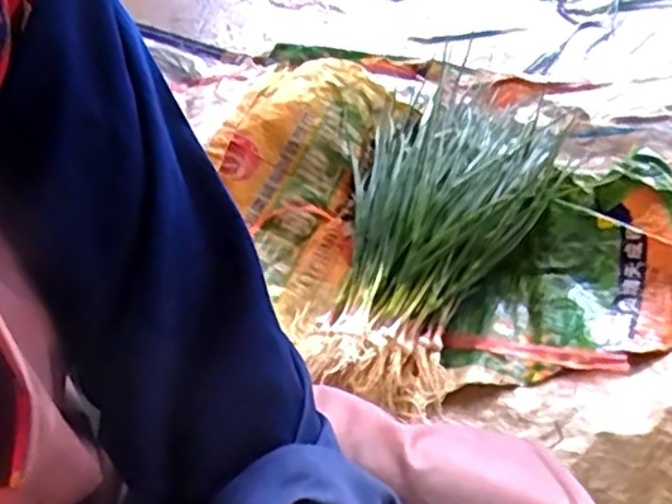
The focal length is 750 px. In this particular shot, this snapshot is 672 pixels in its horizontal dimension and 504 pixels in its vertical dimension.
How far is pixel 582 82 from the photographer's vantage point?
3.829ft

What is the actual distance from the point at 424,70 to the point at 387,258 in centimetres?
39.8

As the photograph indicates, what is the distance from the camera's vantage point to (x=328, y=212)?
1.034m

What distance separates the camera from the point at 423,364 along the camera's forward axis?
0.880 meters

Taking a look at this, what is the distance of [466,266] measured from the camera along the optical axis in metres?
0.951

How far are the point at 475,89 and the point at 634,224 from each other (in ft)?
1.180

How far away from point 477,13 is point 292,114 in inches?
23.04

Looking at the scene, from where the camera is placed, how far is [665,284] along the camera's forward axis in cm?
87.3

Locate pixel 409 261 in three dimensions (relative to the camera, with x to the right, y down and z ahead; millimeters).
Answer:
(91, 12, 929)

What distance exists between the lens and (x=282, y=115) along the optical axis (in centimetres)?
106.1

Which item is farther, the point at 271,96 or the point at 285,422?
the point at 271,96

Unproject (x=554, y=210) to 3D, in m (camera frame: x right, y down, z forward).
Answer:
(0.290, -0.054, 0.990)

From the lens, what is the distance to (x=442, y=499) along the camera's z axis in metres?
0.346

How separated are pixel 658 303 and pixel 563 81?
18.87 inches

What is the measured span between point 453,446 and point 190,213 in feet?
0.583

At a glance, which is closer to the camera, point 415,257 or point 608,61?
point 415,257

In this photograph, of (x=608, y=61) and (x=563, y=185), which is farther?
(x=608, y=61)

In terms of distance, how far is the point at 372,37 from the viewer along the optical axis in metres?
1.378

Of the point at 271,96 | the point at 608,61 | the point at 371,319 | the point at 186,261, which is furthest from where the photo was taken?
the point at 608,61

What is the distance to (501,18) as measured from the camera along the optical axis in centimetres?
142.6

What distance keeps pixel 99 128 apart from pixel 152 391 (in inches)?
4.20

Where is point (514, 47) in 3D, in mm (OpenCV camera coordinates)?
(306, -350, 1281)

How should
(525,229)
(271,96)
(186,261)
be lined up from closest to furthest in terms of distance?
1. (186,261)
2. (525,229)
3. (271,96)
